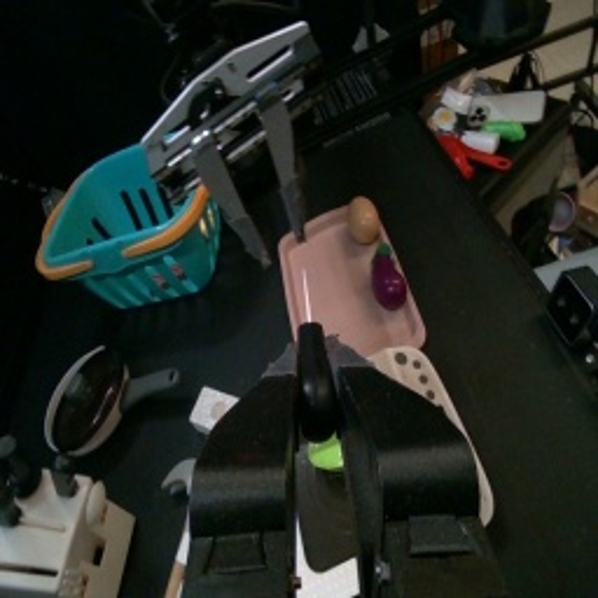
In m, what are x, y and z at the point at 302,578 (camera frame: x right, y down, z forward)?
(0.002, 0.177, 0.310)

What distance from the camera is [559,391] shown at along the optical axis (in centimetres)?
34.7

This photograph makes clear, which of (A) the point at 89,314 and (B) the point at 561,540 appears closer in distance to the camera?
(B) the point at 561,540

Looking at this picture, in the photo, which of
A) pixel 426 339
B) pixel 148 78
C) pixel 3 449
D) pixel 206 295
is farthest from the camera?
pixel 148 78

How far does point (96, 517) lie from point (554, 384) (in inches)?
17.04

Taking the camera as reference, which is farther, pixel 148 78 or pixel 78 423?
pixel 148 78

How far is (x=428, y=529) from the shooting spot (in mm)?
71

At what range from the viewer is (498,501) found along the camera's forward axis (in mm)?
319

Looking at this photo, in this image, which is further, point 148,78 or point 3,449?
point 148,78

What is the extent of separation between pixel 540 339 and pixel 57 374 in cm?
66.1

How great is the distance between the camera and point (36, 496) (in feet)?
0.997

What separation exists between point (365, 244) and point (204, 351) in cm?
24.7

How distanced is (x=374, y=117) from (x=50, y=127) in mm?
697

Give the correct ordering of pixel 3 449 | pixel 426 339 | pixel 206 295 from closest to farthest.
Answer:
1. pixel 3 449
2. pixel 426 339
3. pixel 206 295

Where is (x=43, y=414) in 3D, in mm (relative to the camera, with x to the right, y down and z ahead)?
(-379, 125, 534)

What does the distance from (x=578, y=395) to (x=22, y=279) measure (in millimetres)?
881

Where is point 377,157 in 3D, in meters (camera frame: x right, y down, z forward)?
(0.126, -0.177, 0.599)

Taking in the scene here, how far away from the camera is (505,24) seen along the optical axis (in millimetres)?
626

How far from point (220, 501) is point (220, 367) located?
42.0 cm

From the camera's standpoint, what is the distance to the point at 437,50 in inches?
43.13

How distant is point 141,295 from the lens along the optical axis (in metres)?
0.558

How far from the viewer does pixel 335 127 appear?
2.154ft

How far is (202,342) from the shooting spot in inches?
20.14
